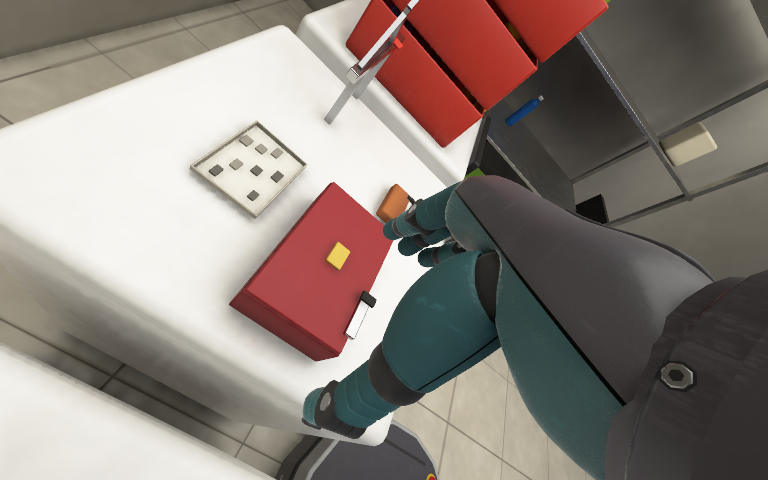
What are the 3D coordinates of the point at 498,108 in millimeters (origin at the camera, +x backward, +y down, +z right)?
(-2010, -880, 767)

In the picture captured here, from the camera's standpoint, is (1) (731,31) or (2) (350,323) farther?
(1) (731,31)

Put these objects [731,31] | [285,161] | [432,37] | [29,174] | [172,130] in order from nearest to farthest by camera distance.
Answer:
[29,174] → [172,130] → [285,161] → [432,37] → [731,31]

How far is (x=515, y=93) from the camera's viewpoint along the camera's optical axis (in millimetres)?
2196

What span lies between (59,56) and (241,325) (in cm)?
151.9

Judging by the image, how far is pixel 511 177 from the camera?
2.651m

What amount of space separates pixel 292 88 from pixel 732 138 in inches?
110.94

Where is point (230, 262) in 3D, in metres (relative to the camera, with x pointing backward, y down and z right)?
(-0.399, 0.030, -0.204)

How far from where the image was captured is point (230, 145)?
1.498 ft

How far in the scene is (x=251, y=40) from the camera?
58.1cm

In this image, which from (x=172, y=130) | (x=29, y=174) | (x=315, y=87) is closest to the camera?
(x=29, y=174)

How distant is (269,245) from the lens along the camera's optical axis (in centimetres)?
44.1

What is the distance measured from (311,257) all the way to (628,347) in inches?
14.55

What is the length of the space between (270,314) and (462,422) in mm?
1644

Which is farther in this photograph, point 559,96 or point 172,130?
point 559,96

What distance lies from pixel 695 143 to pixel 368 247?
79.70 inches

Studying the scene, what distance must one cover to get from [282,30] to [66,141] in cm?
47.8

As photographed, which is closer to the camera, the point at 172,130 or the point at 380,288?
the point at 172,130

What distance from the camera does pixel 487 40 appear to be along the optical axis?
0.676m

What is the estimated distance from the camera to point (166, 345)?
1.440ft

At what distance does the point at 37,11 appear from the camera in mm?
1013

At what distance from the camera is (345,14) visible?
837mm

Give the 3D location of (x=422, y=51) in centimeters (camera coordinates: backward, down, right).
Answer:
(-71.7, -45.0, 9.2)
